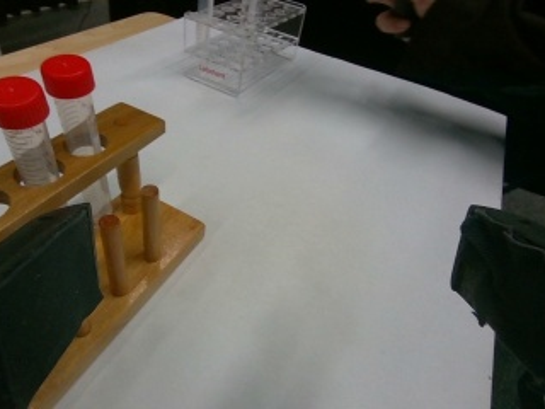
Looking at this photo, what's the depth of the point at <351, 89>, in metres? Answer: 0.495
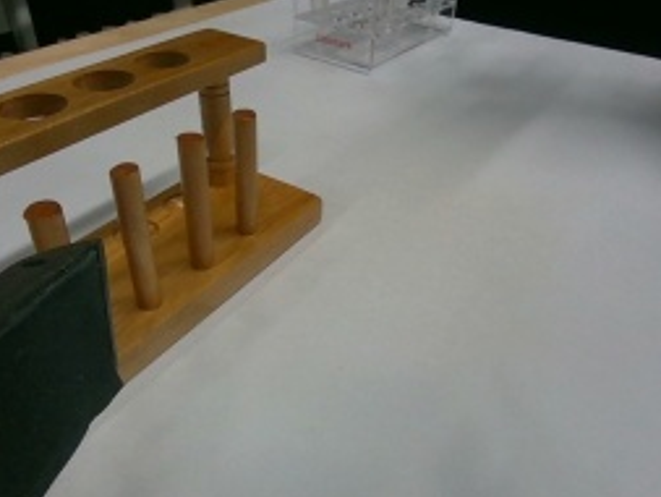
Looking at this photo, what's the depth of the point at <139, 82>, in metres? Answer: 0.211
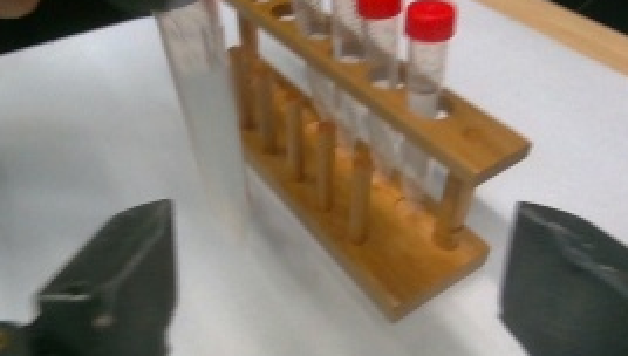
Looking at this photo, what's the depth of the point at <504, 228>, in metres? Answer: 0.304
